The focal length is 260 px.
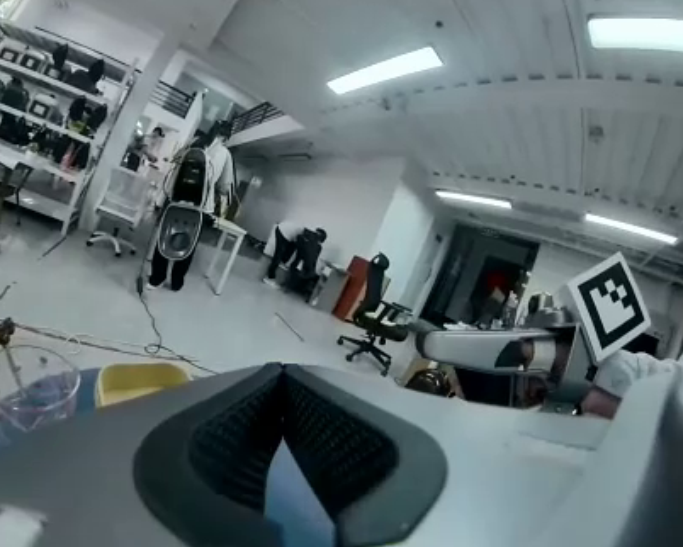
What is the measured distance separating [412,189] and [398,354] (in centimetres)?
268.3

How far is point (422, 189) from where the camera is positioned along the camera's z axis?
4525 millimetres

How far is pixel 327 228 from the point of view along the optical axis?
4660 mm

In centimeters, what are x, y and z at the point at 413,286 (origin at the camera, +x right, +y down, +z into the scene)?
(149.7, 27.2, 543.7)

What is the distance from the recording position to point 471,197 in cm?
373.9

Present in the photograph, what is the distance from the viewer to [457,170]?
388.2 cm

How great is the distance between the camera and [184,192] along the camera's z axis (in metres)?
1.638

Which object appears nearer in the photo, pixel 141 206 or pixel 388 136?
pixel 141 206

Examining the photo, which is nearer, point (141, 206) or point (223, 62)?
point (141, 206)

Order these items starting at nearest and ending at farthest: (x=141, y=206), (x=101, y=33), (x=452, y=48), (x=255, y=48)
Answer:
(x=452, y=48)
(x=141, y=206)
(x=255, y=48)
(x=101, y=33)

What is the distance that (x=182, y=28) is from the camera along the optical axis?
1869 mm

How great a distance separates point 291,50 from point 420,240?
12.595 feet

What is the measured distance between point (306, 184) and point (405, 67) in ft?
12.370

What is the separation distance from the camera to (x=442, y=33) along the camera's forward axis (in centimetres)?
153.8

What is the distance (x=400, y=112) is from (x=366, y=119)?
664 millimetres

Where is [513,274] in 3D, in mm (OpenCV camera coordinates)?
(3696, 83, 5273)

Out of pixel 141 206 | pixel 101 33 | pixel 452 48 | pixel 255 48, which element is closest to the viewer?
pixel 452 48

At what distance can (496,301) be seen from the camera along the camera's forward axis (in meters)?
2.795

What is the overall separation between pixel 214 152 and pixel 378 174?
3.084 m

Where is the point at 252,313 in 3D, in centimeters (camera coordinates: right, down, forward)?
(-89.5, 42.5, 251.9)

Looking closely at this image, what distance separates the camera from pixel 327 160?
499.0 cm

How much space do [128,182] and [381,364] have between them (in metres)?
3.243

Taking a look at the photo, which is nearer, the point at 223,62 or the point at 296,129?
the point at 223,62
